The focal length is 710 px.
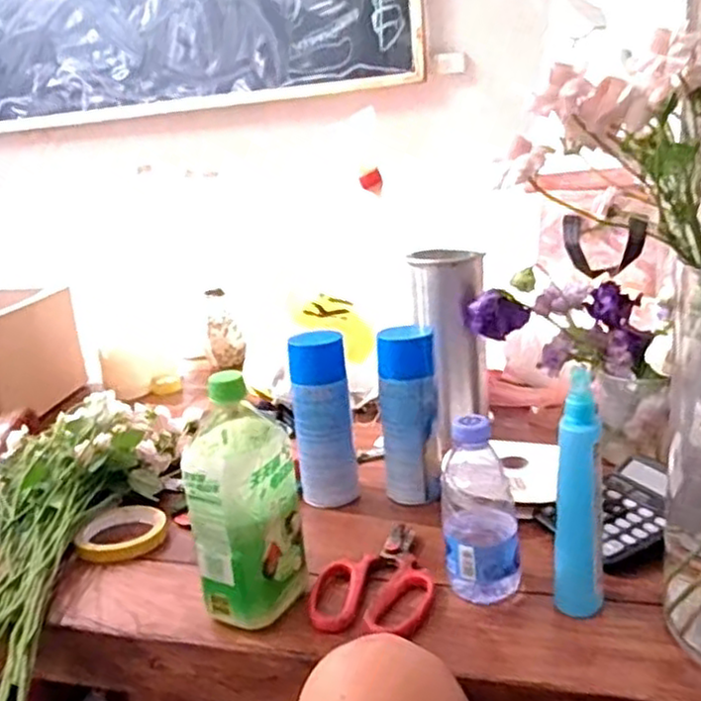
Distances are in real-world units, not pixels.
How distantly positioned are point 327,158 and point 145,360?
2.758ft

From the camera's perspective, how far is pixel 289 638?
23.92 inches

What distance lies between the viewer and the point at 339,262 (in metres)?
1.96

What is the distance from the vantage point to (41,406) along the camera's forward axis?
1.22m

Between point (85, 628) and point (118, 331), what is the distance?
1.63 metres

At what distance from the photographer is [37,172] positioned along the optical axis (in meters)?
2.09

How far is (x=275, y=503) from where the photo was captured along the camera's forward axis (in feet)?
1.99

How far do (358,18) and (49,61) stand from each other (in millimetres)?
874

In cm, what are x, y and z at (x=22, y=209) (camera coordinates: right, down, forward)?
(-97.9, -42.1, 213.0)

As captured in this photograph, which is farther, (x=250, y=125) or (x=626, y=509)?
(x=250, y=125)

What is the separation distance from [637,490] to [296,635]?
380 mm

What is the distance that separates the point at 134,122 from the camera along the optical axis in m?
1.94

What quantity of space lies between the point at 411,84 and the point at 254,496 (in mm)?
1399

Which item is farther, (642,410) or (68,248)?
(68,248)

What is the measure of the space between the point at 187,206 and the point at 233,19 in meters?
0.52

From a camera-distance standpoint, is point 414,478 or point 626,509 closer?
point 626,509

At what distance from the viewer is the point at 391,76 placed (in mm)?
1739

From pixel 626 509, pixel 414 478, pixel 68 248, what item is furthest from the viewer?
pixel 68 248

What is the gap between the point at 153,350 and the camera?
2169 millimetres

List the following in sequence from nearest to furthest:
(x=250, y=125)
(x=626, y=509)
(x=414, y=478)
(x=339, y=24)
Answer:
(x=626, y=509)
(x=414, y=478)
(x=339, y=24)
(x=250, y=125)

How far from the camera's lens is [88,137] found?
6.558 ft

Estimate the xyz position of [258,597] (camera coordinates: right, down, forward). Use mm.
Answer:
(-77, 209, 604)

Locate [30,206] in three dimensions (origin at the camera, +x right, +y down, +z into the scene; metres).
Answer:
(-0.946, -0.425, 2.109)
